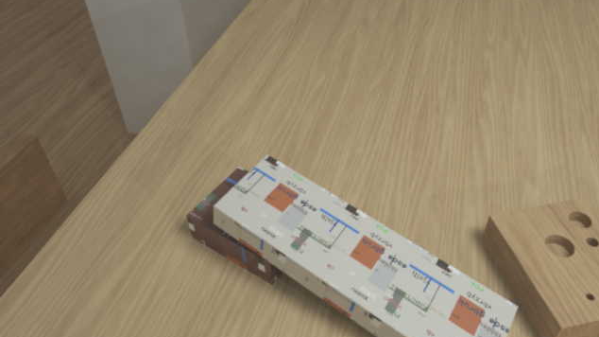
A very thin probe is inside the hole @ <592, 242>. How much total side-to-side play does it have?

about 1 cm

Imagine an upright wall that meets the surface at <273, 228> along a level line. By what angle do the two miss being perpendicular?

about 10 degrees

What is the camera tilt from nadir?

about 46 degrees

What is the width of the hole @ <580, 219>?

about 2 cm

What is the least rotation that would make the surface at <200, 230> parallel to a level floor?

about 90 degrees

